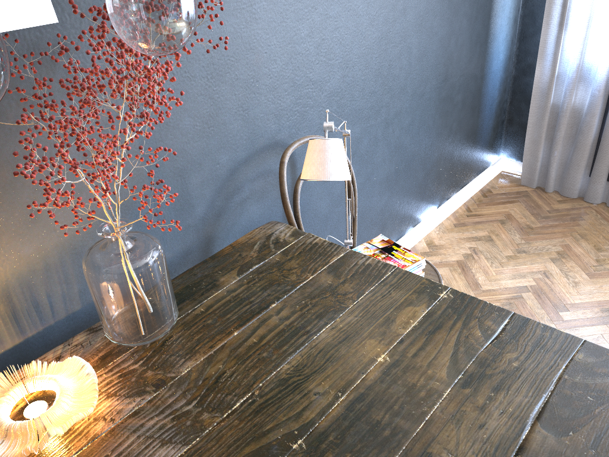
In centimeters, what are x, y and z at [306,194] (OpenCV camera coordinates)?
(1, -17, 206)

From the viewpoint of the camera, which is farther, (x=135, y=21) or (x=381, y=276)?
(x=381, y=276)

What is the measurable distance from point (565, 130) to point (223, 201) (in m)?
2.28

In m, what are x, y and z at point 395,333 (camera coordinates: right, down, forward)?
(0.21, 0.23, 1.23)

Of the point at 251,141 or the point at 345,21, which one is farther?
the point at 345,21

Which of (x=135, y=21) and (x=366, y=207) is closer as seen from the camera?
(x=135, y=21)

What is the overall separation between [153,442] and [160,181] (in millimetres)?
523

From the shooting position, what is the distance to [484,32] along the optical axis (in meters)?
2.82

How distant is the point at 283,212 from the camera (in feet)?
6.50

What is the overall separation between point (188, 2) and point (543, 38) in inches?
111

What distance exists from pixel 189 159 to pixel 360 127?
89cm

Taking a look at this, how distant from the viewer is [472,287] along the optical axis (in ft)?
8.26

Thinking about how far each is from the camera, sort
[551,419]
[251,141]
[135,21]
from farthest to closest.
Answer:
[251,141] > [551,419] > [135,21]

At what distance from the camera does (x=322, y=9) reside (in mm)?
1807

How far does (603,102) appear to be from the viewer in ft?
9.46

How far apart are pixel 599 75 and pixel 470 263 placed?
1.23 metres

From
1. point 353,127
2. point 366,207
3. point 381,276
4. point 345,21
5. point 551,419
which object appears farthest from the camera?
point 366,207

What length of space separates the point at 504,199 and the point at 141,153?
104 inches

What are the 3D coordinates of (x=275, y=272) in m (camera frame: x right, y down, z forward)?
(-0.08, 0.10, 1.47)

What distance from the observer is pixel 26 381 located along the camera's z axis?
3.65 ft

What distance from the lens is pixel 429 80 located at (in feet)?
8.27

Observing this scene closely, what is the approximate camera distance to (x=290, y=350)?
1206mm

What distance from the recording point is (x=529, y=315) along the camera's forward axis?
2324 millimetres
